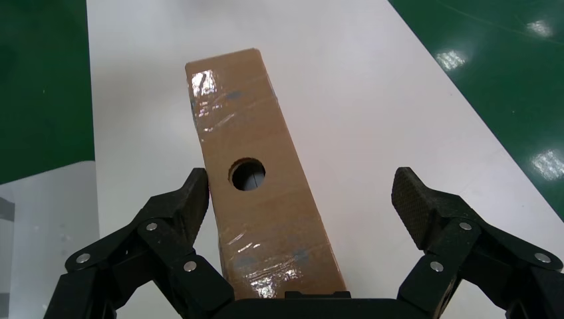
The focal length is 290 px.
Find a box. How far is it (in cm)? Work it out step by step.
Location: (275, 246)
Edges: (211, 196), (300, 164)
Size in the image = sqrt((300 - 211)^2 + (196 - 164)^2) = 95 px
Real size ≈ 4.9 cm
Distance = focal length * real size / size in the image = 290 * 4.9 / 95 = 15.0 cm
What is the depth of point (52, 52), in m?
1.188
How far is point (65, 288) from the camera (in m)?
0.076
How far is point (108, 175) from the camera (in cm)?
42.9
